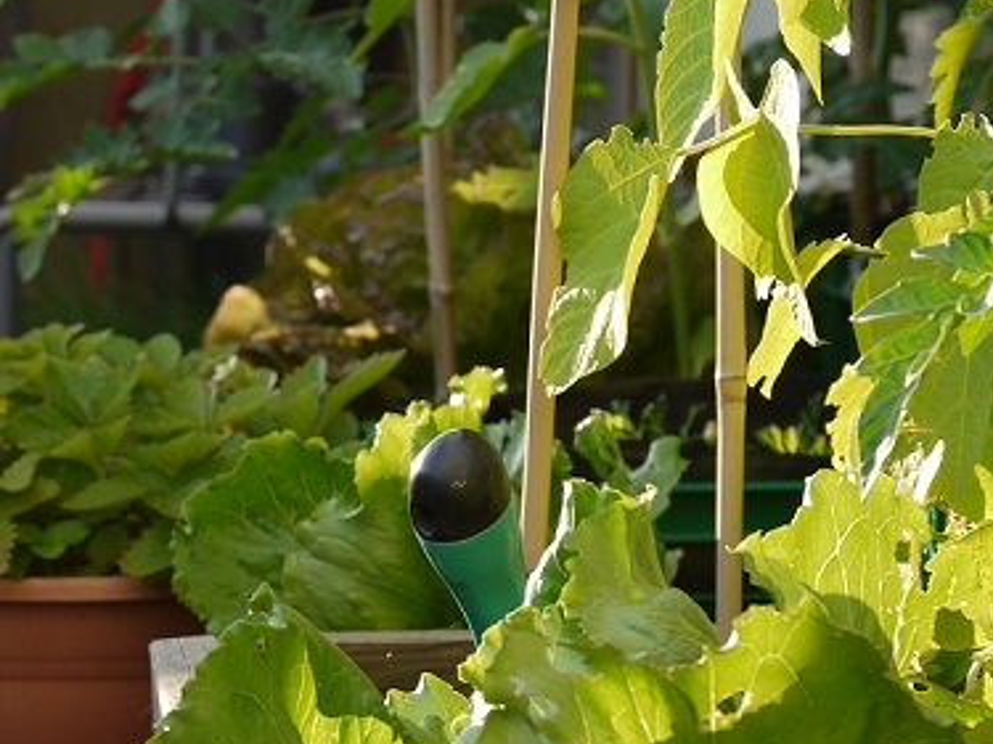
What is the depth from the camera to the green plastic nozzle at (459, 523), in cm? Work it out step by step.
Edge pixels: (443, 432), (491, 628)
True size across the view ≈ 9.5 cm
Size in the image = √((491 − 443)² + (628 − 432)²) = 202 px
Focal length ≈ 5320 px
Depth = focal length × true size ÷ size in the image = 5320 × 9.5 ÷ 202 = 250.2 cm
